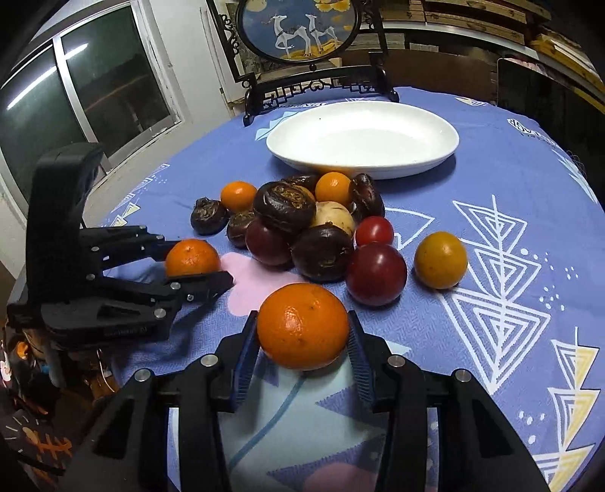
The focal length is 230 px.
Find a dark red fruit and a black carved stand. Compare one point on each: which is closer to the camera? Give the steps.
Dark red fruit: pixel (377, 272), depth ~ 12.4 cm
Black carved stand: pixel (364, 79), depth ~ 46.5 cm
Comparison: 12.4 < 46.5
Closer: dark red fruit
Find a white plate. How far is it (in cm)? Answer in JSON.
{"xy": [385, 140], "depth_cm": 28.0}
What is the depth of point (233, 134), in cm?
47.1
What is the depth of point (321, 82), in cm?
48.0
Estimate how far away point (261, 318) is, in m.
0.104
